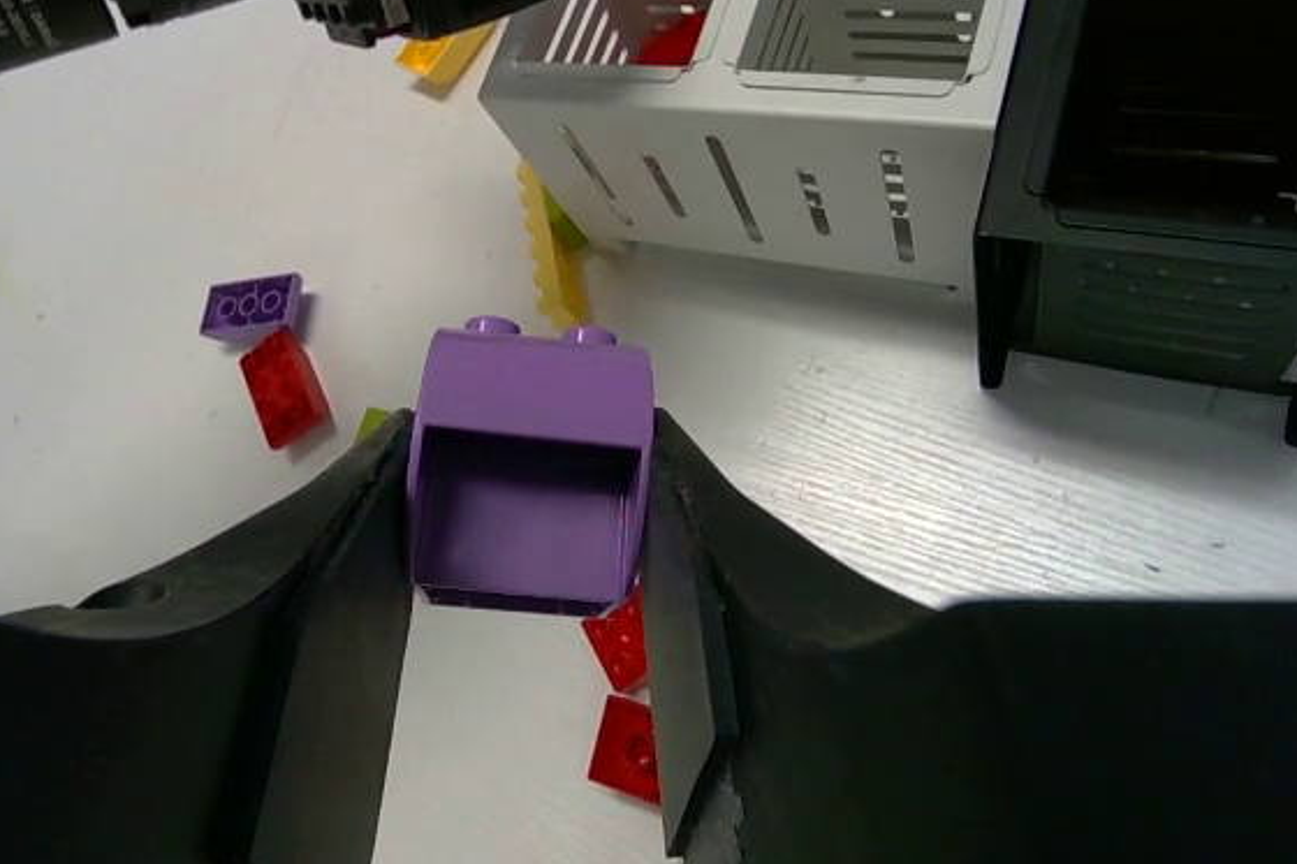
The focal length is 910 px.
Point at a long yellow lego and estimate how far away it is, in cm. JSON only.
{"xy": [557, 269], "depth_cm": 43.1}
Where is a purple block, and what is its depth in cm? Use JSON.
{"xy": [531, 452], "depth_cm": 13.7}
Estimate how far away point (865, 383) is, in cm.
38.3
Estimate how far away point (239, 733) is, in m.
0.062
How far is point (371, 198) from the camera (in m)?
0.544
